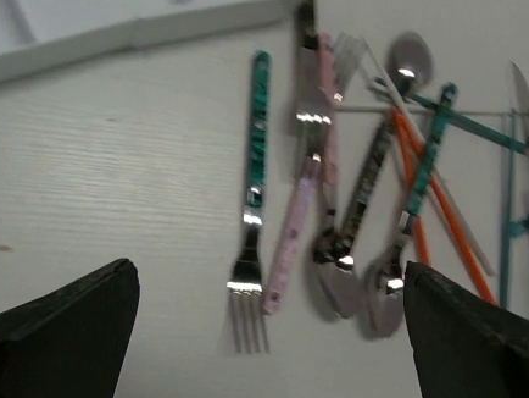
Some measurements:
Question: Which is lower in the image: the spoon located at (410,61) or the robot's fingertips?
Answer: The robot's fingertips.

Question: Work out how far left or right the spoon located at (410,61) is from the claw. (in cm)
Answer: Right by 10.8 centimetres.

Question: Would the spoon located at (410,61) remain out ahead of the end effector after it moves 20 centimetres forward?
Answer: Yes.

